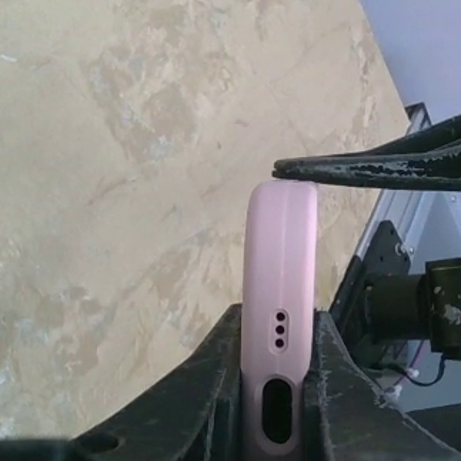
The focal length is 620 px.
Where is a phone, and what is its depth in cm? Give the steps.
Position in the image: (280, 217)
Opposite edges: (242, 367), (307, 370)
Apparent span = √((307 - 242)² + (370 - 367)²) = 65 px
Physical span ≈ 1.1 cm
Distance from the camera = focal length · physical span / apparent span = 620 · 1.1 / 65 = 10.5 cm
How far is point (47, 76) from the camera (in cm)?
34.1
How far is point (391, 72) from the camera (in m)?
0.767
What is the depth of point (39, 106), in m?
0.334
